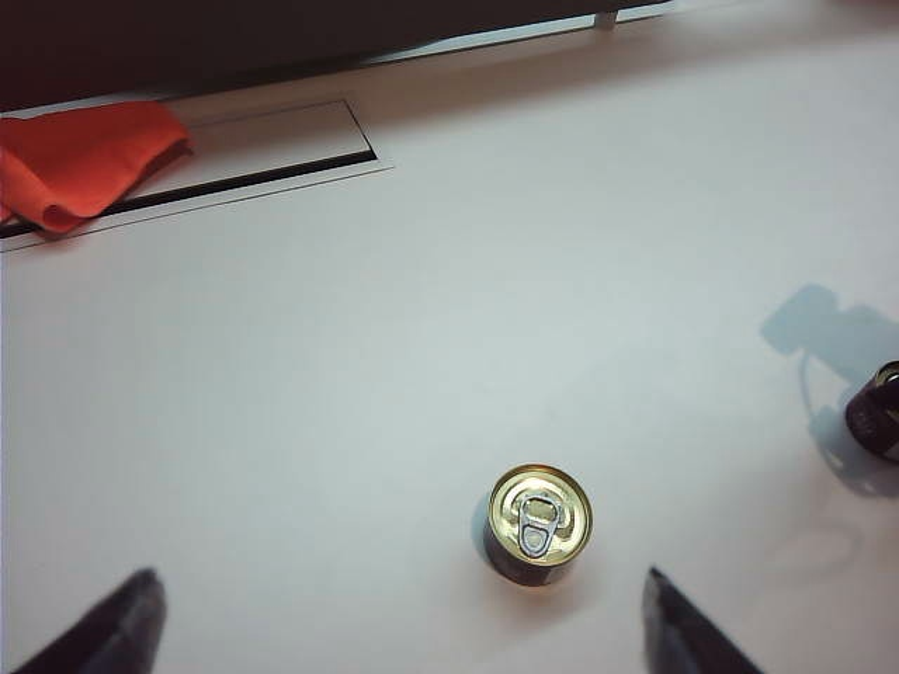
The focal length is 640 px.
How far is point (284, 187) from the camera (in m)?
0.526
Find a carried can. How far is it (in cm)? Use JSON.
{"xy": [538, 527], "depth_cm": 32.5}
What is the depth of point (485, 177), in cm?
55.0
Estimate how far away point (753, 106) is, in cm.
64.3
